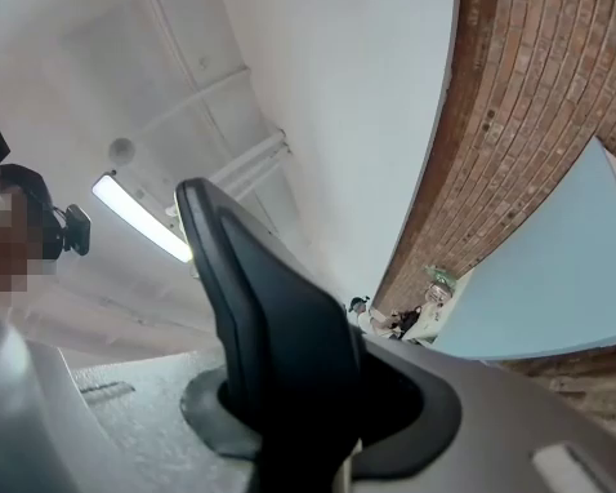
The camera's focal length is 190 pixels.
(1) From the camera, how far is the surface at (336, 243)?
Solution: about 2725mm
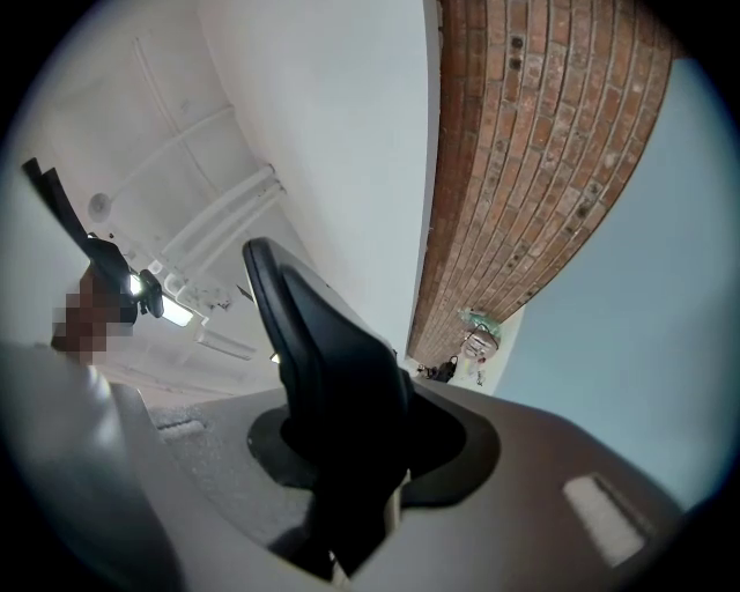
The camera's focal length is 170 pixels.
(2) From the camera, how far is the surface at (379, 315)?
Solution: about 2268mm
